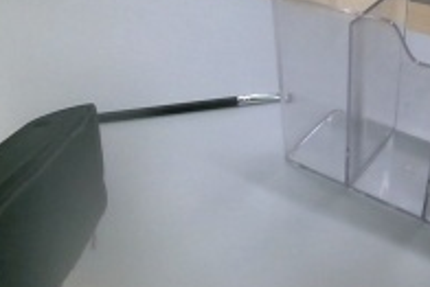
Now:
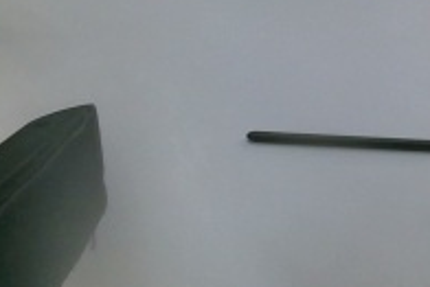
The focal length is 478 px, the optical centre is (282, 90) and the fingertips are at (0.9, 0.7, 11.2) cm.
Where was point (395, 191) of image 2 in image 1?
[184, 142]
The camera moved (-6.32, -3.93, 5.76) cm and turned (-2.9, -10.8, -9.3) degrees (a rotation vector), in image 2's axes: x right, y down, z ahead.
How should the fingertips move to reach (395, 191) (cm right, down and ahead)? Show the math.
Match in image 1: (184, 142)
Lens distortion: small
With the camera's turn undone = (184, 142) rotated by (2.9, 10.8, 9.3) degrees = (270, 108)
Disparity in x = 270 - 395 = -125 px
Pixels from centre = 270 - 282 = -12 px
Depth = (focal length · move right - pixels from centre · move ahead) / disparity = (478 · (-6.32) - (-12) · 5.76) / (-125) = (-3020.96 - (-69.12)) / (-125) = -2951.84 / (-125) = 23.6 cm
Right of the camera = (x - centre x) · depth / focal length = (395 - 282) · 23.6 / 478 = 5.6 cm
Down from the camera = (y - centre y) · depth / focal length = (191 - 90) · 23.6 / 478 = 5.0 cm
Offset = (right, down, depth) - fingertips = (5.6, 5.0, 23.6) - (0.9, 0.7, 11.2) = (4.7, 4.3, 12.4) cm
Between the fingers? no
